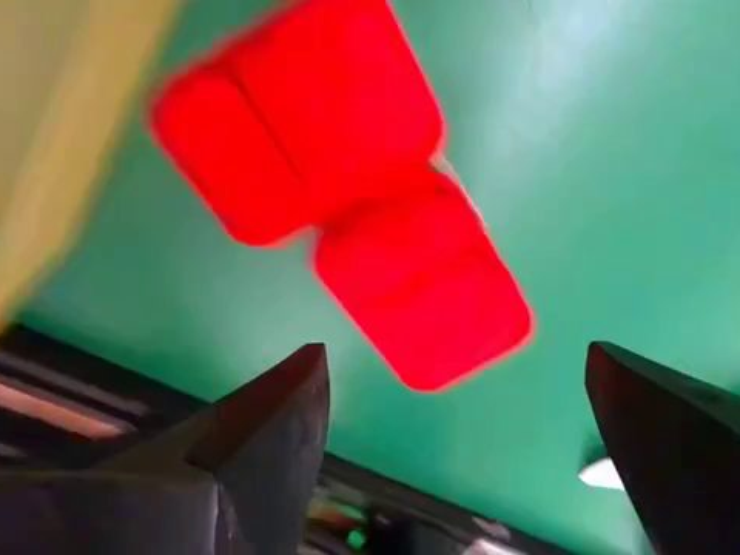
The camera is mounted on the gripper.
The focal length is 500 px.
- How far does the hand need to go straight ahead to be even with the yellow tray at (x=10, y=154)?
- 101 mm.
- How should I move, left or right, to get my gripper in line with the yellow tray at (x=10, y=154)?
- Left.
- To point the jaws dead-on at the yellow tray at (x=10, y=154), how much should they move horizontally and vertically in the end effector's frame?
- 168 mm left; 34 mm up.
